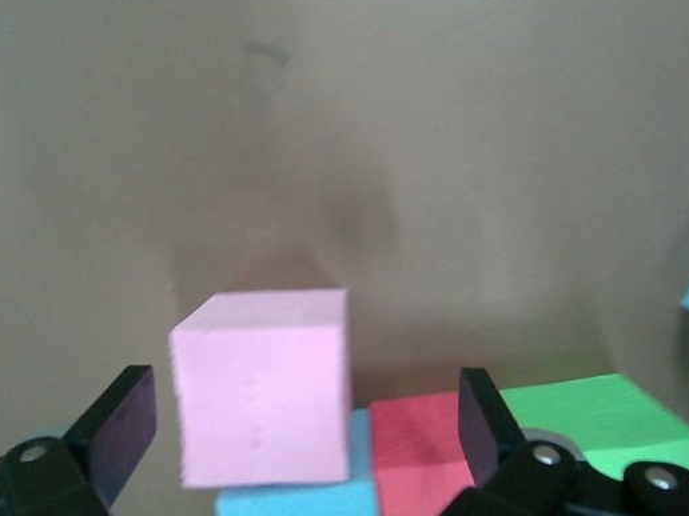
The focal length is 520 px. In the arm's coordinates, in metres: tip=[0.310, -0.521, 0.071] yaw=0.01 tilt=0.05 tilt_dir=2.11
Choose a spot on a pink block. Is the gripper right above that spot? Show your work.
Pink block: pixel (259, 356)
Where the gripper would land: (311, 374)
Gap right in the image ~ -0.019 m
Gap up in the image ~ 0.006 m
Image right, in the arm's axes = (cos(yaw), sin(yaw)) = (cos(0.01), sin(0.01)) = (1.000, 0.010)
Image up, in the arm's axes = (-sin(yaw), cos(yaw)) = (-0.010, 1.000)
Move = gap right * image right + gap up * image up = -0.019 * (1.000, 0.010) + 0.006 * (-0.010, 1.000) = (-0.019, 0.006) m
New position = tip + move = (0.310, -0.521) + (-0.019, 0.006) = (0.291, -0.515) m
Distance to move = sqrt((-0.019)**2 + 0.006**2) = 0.01992 m
Lined up (within 0.02 m)? 0.01992 < 0.02, so yes
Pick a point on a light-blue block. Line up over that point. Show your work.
Light-blue block: pixel (351, 496)
Where the gripper would land: (311, 374)
Gap right in the image ~ 0.014 m
Gap up in the image ~ -0.049 m
Image right, in the arm's axes = (cos(yaw), sin(yaw)) = (cos(0.01), sin(0.01)) = (1.000, 0.010)
Image up, in the arm's axes = (-sin(yaw), cos(yaw)) = (-0.010, 1.000)
Move = gap right * image right + gap up * image up = 0.014 * (1.000, 0.010) + (-0.049) * (-0.010, 1.000) = (0.014, -0.049) m
New position = tip + move = (0.310, -0.521) + (0.014, -0.049) = (0.324, -0.570) m
Distance to move = sqrt(0.014**2 + (-0.049)**2) = 0.051 m
Lined up before the move (within 0.02 m)? 0.051 >= 0.02, so no
